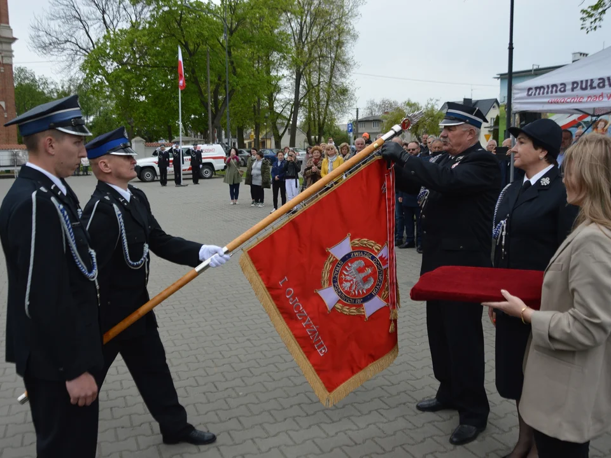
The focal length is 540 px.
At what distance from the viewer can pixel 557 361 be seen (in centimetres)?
224

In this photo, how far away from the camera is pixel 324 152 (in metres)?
13.0

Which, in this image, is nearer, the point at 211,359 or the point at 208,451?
the point at 208,451

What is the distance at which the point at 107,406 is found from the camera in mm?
4181

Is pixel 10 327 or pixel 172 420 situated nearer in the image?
pixel 10 327

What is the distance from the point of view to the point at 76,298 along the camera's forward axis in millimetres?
2416

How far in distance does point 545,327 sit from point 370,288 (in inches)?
61.1

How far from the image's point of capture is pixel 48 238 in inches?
87.6

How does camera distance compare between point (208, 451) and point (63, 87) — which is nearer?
point (208, 451)

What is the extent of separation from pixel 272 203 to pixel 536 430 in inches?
625

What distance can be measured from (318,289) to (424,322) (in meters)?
3.00

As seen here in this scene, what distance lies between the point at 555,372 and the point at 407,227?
8.37 metres

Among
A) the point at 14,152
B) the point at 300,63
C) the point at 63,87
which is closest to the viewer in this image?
the point at 14,152

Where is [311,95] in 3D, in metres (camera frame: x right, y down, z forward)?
(0.54, -12.10, 48.66)

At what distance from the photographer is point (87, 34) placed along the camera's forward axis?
4071 centimetres

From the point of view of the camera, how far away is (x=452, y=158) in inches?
147

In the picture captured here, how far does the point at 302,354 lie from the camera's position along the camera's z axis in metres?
3.50

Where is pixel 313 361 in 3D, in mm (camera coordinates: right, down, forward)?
(52, 867, 3520)

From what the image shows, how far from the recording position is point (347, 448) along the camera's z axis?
3.52m

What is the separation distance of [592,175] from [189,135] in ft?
224

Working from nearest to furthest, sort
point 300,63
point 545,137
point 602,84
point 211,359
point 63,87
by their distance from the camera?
1. point 545,137
2. point 211,359
3. point 602,84
4. point 300,63
5. point 63,87

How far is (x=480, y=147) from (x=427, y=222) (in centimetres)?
62

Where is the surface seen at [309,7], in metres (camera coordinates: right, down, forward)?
(0.29, -18.45, 44.94)
